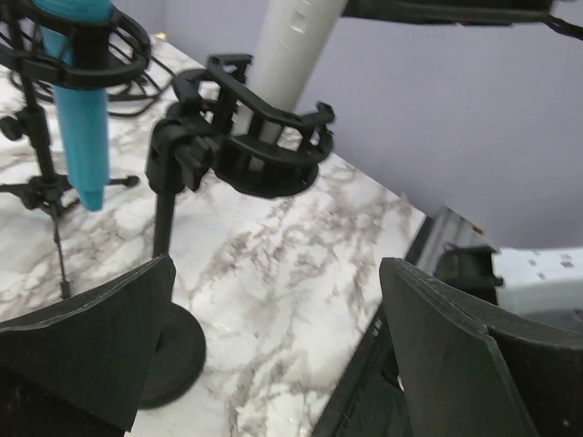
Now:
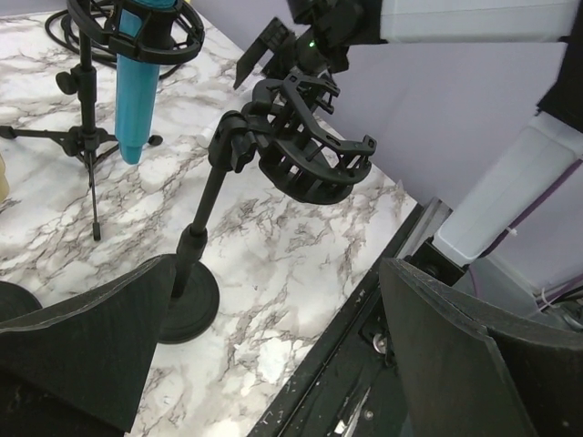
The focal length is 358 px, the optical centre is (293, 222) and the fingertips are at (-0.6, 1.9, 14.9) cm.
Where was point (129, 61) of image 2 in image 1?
[63, 90]
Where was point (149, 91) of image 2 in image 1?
[99, 123]
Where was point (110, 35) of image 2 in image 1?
[24, 59]
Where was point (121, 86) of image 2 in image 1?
[65, 122]
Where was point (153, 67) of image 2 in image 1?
[97, 95]
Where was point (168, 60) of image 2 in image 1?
[109, 82]
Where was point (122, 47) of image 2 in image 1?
[44, 72]
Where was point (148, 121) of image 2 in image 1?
[104, 159]
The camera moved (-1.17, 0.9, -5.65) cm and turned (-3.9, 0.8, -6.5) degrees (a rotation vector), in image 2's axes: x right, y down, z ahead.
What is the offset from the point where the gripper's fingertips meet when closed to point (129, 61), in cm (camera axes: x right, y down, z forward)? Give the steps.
Same point in image 1: (63, 90)
Lens distortion: small
Corrected for the turn = (63, 90) rotated by (3.9, -0.8, 6.5) degrees = (67, 33)
Parallax in x = 67 - 129 = -62 px
Pixels from centre = 67 - 293 = -226 px
Depth = (focal length · move right - pixels from centre · move ahead) / parallax = (358 · (-1.17) - (-226) · (-5.65)) / (-62) = (-418.86 - 1276.9) / (-62) = -1695.76 / (-62) = 27.4 cm
Right of the camera ≈ -12.7 cm
Down from the camera ≈ -12.5 cm
From the fingertips = (right, down, depth) - fingertips = (-12.7, -12.5, 27.4) - (-0.6, 1.9, 14.9) = (-12.1, -14.4, 12.5) cm
Is that point where the fingertips would close? no
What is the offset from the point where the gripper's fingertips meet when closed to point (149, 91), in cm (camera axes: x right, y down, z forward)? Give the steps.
Same point in image 1: (99, 123)
Lens distortion: small
Corrected for the turn = (99, 123) rotated by (3.9, -0.8, 6.5) degrees = (102, 73)
Parallax in x = 102 - 149 = -47 px
Pixels from centre = 102 - 293 = -191 px
Depth = (focal length · move right - pixels from centre · move ahead) / parallax = (358 · (-1.17) - (-191) · (-5.65)) / (-47) = (-418.86 - 1079.15) / (-47) = -1498.01 / (-47) = 31.9 cm
Right of the camera ≈ -13.0 cm
Down from the camera ≈ -11.8 cm
From the fingertips = (right, down, depth) - fingertips = (-13.0, -11.8, 31.9) - (-0.6, 1.9, 14.9) = (-12.4, -13.7, 17.0) cm
Is that point where the fingertips would close? no
